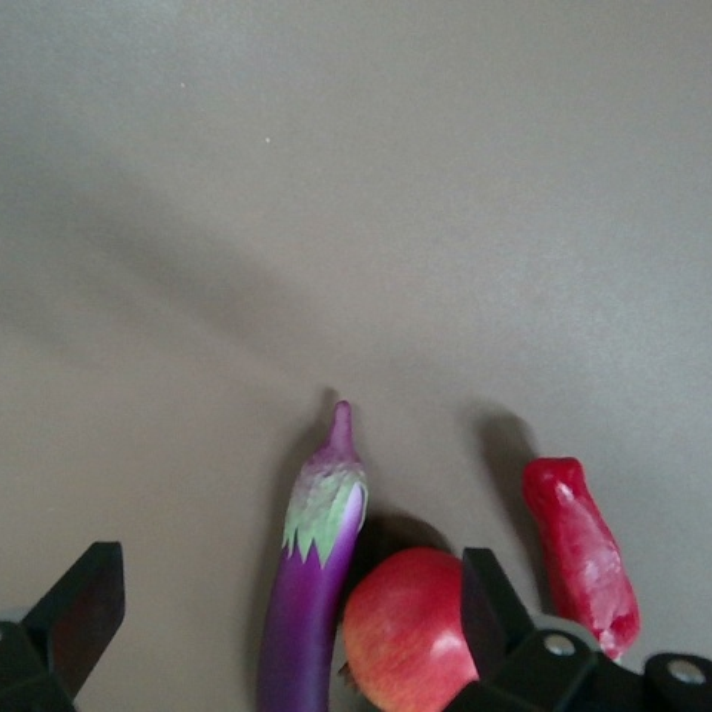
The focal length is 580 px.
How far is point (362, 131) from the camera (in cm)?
25.3
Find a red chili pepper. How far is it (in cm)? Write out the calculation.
Pixel: (594, 594)
Edges: (547, 568), (616, 545)
Apparent size = sqrt((616 - 547)**2 + (568 - 545)**2) = 73 px
True size ~ 3.4 cm
Depth = focal length * true size / apparent size = 580 * 3.4 / 73 = 27.0 cm
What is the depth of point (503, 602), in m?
0.121
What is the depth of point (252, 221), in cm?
26.3
